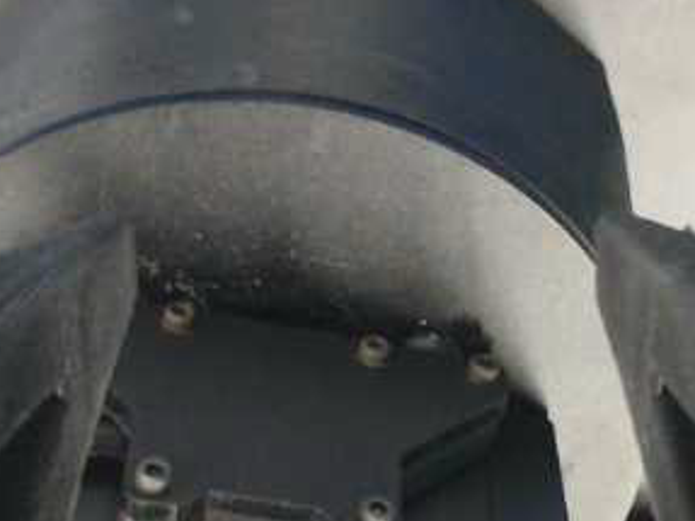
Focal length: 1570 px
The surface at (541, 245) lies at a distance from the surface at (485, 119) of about 19 millimetres.
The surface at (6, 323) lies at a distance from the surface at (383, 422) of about 88 millimetres.
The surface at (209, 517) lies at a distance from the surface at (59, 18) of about 84 millimetres.
